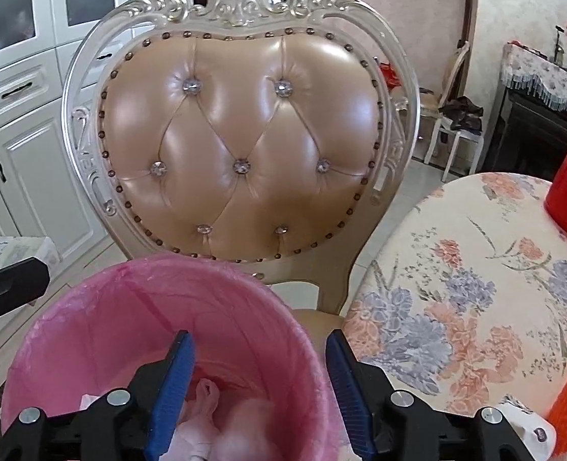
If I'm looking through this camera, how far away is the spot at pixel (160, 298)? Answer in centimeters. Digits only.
26.4
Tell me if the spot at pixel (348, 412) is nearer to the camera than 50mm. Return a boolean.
False
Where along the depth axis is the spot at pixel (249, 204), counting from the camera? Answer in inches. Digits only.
18.5
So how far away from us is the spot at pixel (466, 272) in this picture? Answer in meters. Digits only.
0.320
